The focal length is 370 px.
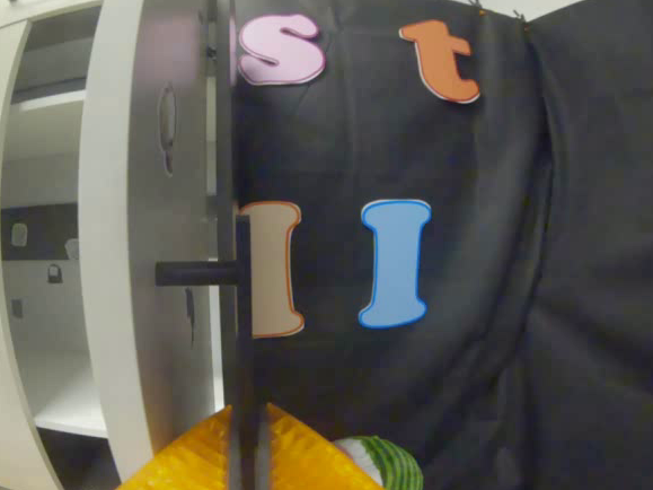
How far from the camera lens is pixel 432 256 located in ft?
2.455

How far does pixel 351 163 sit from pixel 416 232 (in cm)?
20.6

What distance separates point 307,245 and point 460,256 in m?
0.340

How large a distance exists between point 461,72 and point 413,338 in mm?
696

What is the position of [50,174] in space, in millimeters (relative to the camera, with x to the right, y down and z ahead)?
(-502, -160, 516)

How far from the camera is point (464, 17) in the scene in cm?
73.1

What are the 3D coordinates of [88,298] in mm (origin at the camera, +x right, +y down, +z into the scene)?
(-72, 19, 92)

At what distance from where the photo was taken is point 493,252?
75.5 centimetres

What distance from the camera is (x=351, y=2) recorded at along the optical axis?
2.247ft

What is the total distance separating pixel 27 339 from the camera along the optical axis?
50.8 cm

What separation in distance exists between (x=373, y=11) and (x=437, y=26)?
0.527 ft

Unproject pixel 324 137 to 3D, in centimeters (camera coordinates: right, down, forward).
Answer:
(0.3, -23.9, 68.5)

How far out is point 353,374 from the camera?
2.479 feet

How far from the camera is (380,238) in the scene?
0.724m

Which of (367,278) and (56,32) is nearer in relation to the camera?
(56,32)

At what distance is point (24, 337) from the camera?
0.506 m

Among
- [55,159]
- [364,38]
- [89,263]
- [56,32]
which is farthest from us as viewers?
[364,38]

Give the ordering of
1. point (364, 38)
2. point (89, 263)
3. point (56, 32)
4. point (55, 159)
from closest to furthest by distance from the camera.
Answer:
point (89, 263) < point (56, 32) < point (55, 159) < point (364, 38)

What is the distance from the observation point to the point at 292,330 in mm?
722

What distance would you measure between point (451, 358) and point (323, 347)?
12.58 inches

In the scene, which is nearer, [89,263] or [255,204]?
[89,263]

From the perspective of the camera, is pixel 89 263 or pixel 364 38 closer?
pixel 89 263

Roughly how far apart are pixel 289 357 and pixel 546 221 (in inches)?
27.75
